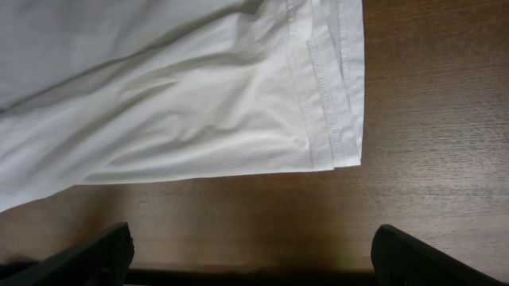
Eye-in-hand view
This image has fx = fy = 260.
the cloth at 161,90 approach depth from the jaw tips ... 20.4 cm
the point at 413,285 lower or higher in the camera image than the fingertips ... lower
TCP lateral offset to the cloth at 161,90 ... left by 9.9 cm
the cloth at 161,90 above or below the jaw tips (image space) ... above
